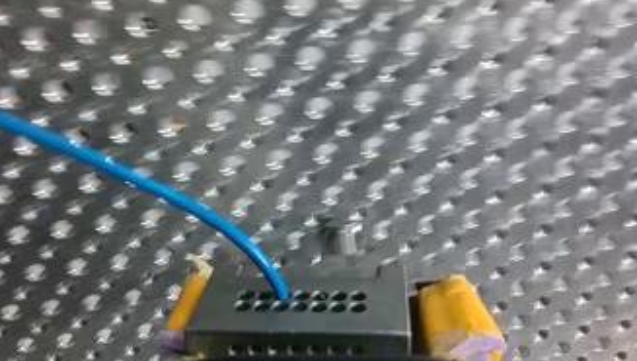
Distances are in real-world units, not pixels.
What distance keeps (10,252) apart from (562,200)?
0.816ft

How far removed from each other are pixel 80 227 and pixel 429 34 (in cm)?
16.9

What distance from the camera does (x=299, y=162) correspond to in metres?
0.248

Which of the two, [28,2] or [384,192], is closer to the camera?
[28,2]

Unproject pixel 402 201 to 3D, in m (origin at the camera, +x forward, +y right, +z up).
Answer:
(0.257, 0.037, -0.009)

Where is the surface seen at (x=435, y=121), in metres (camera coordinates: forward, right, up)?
(0.242, 0.048, 0.024)

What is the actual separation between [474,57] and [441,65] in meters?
0.013

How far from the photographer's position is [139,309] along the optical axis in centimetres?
27.9

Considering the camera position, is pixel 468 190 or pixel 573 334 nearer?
pixel 468 190

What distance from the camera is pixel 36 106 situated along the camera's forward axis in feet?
0.776

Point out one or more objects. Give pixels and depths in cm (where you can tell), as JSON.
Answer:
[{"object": "black connector", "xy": [310, 311]}, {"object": "blue cable", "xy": [98, 164]}, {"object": "perforated counter", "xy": [538, 102], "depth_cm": 23.9}]

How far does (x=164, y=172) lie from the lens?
0.250 m

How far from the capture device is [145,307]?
278 mm

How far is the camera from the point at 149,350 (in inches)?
11.38

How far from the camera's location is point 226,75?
23.3cm

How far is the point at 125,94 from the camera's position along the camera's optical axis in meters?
0.235

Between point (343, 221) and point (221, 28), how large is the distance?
3.79 inches
